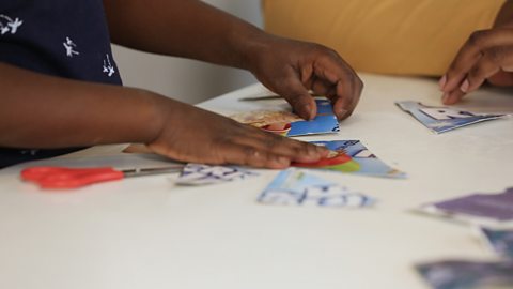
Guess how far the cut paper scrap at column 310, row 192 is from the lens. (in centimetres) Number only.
80.3

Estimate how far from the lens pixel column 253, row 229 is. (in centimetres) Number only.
74.7

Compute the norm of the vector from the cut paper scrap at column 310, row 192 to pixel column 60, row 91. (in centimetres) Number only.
21.0

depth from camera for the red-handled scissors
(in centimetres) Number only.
84.2

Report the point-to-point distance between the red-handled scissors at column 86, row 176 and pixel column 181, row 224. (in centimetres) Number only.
12.0

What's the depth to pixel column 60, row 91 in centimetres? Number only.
82.4

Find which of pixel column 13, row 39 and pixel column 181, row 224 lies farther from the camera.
pixel column 13, row 39

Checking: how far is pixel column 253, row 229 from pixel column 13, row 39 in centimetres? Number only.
29.3

